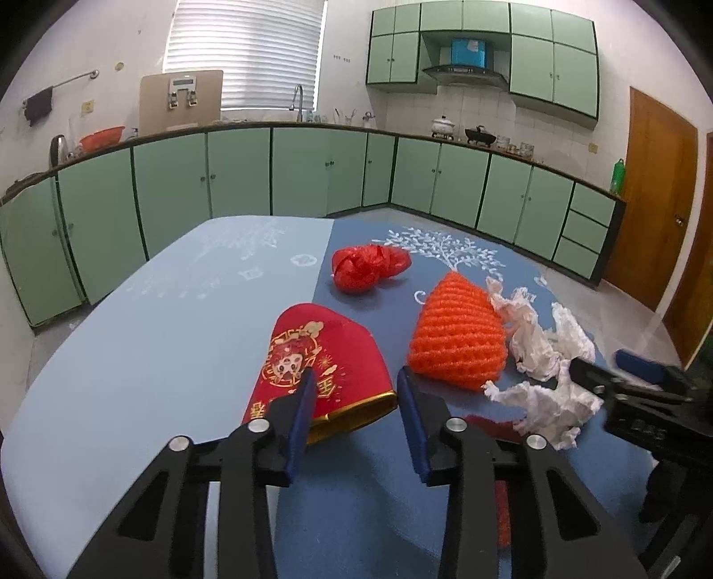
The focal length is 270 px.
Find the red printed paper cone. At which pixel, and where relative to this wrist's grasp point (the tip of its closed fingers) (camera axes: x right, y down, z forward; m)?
[318, 361], offset (-0.018, -0.007, -0.002)

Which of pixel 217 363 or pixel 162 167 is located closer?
pixel 217 363

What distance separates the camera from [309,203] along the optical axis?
6.159 ft

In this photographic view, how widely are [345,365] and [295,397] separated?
1.40 inches

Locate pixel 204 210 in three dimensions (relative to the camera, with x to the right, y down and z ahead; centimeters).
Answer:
(-86.5, -52.6, 131.5)

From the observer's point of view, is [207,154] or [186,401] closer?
[186,401]

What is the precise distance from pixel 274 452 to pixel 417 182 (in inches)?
101.52

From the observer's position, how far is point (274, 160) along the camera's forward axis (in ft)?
4.915

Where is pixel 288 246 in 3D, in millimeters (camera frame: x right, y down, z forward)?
(-93, -79, 364)

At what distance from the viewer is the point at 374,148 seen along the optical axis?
2098 mm

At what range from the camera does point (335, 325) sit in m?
0.144

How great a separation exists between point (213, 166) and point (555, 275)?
2385mm

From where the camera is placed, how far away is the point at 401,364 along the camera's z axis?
7.89 inches

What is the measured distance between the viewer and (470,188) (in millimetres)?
1988

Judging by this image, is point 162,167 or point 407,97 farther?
point 407,97

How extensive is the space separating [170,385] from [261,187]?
164.8cm

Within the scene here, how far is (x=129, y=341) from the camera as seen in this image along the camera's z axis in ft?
0.601

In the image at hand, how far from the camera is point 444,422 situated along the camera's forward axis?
0.078m

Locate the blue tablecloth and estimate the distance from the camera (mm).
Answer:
(155, 356), 176 mm
